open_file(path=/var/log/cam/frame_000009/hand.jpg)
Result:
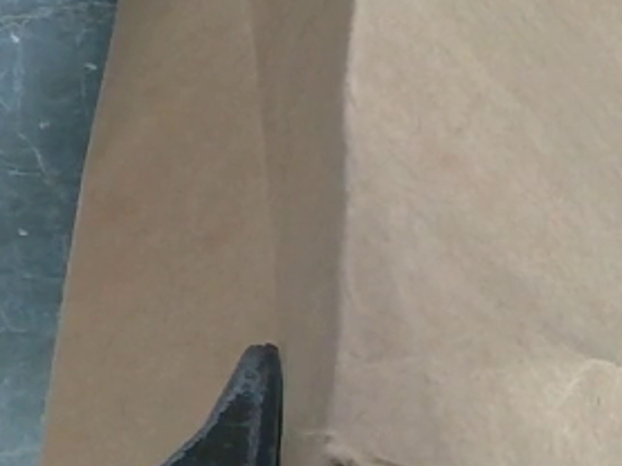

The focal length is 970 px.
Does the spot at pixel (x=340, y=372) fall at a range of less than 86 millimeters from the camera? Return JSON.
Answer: {"estimate": false}
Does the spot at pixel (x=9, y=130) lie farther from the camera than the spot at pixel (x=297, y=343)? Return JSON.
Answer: {"estimate": true}
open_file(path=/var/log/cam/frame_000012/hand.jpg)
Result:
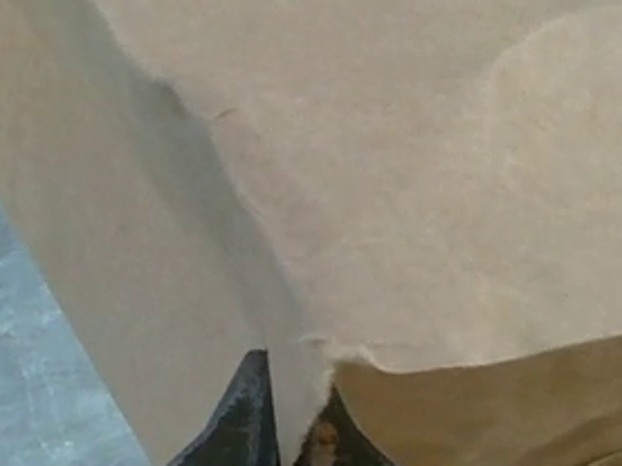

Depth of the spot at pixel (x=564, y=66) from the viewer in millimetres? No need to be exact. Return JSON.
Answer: {"estimate_mm": 154}
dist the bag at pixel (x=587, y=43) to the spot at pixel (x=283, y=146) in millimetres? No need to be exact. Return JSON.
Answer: {"estimate_mm": 58}
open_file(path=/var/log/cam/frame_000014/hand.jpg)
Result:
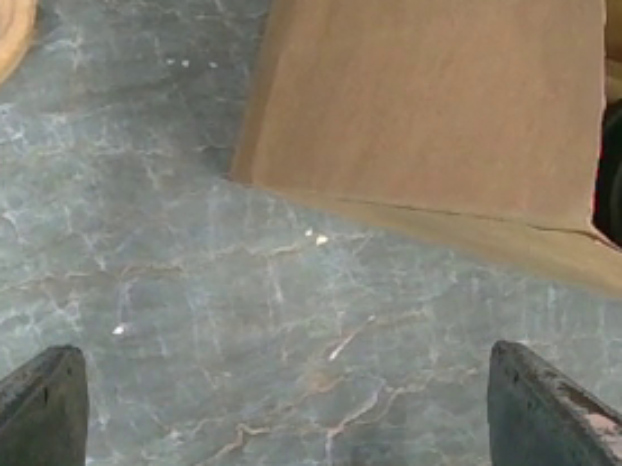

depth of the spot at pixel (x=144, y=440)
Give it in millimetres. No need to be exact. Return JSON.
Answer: {"estimate_mm": 473}
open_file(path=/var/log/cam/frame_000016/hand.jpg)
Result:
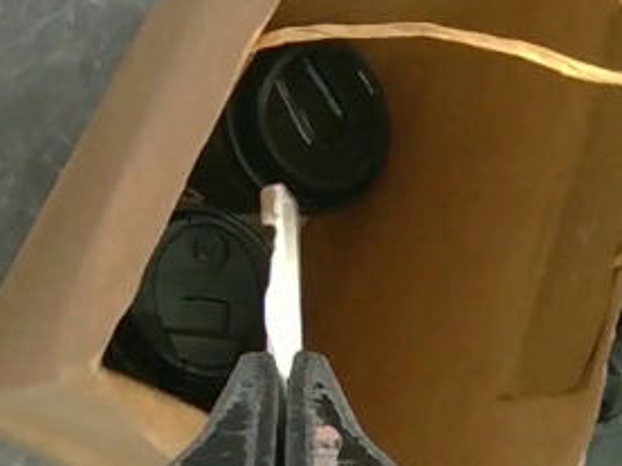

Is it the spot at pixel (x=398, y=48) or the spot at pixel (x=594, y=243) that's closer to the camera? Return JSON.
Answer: {"estimate": "spot at pixel (x=594, y=243)"}
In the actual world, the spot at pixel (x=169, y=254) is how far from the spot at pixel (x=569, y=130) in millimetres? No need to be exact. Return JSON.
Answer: {"estimate_mm": 171}
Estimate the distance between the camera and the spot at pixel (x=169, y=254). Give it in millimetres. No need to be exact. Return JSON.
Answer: {"estimate_mm": 411}
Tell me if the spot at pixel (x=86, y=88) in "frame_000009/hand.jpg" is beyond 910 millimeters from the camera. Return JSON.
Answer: {"estimate": false}
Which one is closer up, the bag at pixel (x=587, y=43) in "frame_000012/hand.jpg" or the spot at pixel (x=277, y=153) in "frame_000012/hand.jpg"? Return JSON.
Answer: {"estimate": "spot at pixel (x=277, y=153) in \"frame_000012/hand.jpg\""}
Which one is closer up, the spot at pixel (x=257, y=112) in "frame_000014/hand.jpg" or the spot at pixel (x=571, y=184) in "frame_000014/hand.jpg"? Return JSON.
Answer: {"estimate": "spot at pixel (x=571, y=184) in \"frame_000014/hand.jpg\""}
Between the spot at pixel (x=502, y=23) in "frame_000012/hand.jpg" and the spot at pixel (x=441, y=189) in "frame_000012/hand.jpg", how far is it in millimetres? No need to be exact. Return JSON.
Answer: {"estimate_mm": 40}
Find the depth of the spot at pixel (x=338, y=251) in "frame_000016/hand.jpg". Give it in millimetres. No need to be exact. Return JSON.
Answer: {"estimate_mm": 474}
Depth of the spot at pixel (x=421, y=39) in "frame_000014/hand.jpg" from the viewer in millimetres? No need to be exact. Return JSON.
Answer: {"estimate_mm": 294}
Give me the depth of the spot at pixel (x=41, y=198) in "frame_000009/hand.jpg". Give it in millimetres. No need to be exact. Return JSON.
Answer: {"estimate_mm": 375}
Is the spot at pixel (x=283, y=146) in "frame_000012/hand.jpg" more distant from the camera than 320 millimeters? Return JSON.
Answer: {"estimate": false}
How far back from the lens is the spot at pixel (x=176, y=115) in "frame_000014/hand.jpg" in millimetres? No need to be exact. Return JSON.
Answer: {"estimate_mm": 470}
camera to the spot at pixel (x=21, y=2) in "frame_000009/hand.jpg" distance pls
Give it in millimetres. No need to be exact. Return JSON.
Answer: {"estimate_mm": 359}
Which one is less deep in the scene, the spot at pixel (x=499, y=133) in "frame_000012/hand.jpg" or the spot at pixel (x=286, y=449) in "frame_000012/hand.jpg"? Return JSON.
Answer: {"estimate": "spot at pixel (x=286, y=449) in \"frame_000012/hand.jpg\""}
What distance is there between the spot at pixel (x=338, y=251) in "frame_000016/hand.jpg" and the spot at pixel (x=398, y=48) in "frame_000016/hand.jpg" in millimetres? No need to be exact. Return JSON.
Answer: {"estimate_mm": 106}
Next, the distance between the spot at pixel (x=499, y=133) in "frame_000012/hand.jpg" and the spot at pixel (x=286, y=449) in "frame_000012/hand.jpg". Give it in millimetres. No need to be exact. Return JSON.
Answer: {"estimate_mm": 62}
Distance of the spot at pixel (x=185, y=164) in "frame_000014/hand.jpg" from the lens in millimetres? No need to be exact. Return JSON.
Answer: {"estimate_mm": 473}
